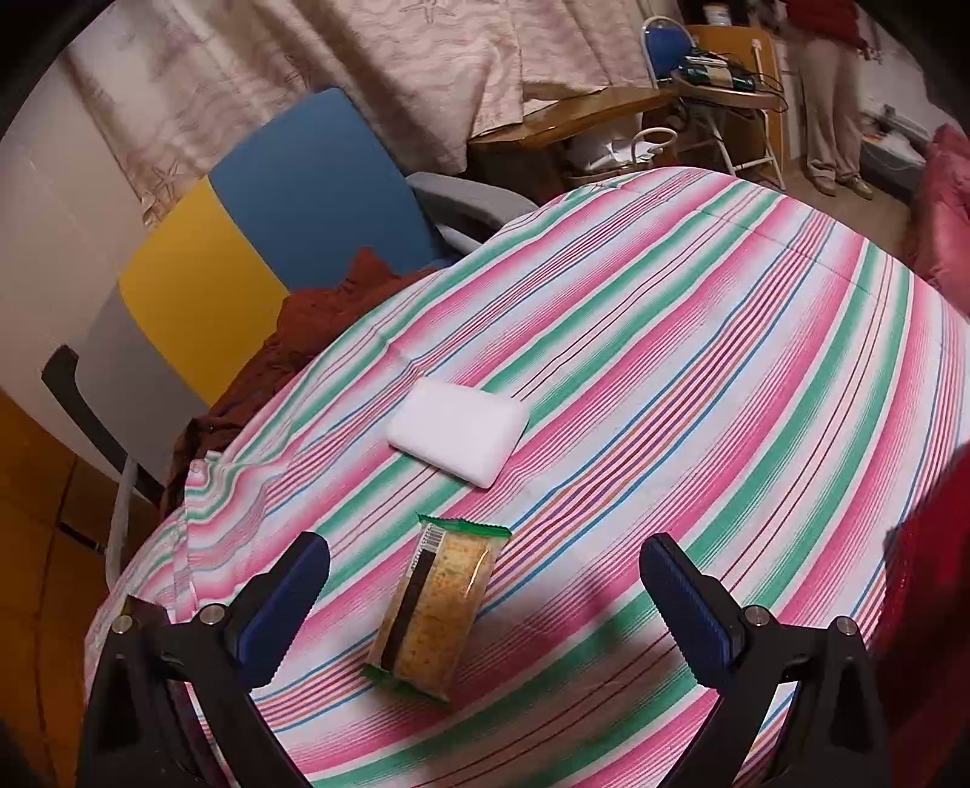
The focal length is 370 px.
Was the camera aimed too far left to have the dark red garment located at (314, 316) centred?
No.
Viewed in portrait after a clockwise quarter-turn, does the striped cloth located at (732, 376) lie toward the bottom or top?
Bottom.
